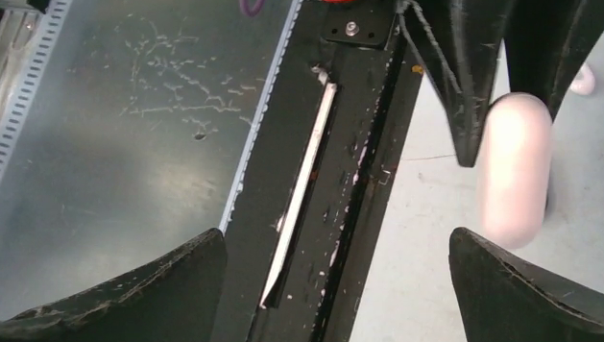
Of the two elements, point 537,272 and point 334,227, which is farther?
point 334,227

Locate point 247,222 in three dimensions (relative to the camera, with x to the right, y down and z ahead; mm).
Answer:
(-54, 52, 423)

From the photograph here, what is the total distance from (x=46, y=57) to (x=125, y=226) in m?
0.288

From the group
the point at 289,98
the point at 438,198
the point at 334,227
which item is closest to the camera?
the point at 438,198

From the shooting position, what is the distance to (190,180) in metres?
0.461

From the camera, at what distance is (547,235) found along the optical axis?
324 millimetres

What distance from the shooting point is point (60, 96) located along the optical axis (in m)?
0.568

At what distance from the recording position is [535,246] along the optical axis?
32.6cm

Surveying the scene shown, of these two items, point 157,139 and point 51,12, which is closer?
point 157,139

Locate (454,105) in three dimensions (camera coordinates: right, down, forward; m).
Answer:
(0.069, -0.030, 0.184)

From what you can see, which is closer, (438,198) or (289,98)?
(438,198)

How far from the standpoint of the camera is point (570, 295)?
0.079 meters

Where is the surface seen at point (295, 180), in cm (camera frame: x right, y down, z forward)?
(-0.6, 0.9, 41.5)

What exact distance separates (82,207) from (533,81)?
1.637 ft

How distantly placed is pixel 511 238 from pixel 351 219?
0.233 metres

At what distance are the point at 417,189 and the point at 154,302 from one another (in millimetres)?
312

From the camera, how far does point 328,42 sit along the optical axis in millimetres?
440

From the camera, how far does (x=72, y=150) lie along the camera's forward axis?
0.536 m

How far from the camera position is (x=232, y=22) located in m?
0.494

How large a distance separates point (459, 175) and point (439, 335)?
141 mm

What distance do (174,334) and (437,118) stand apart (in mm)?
332

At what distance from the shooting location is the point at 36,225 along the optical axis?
52.8 centimetres

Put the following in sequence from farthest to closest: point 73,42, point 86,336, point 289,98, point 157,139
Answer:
point 73,42
point 157,139
point 289,98
point 86,336
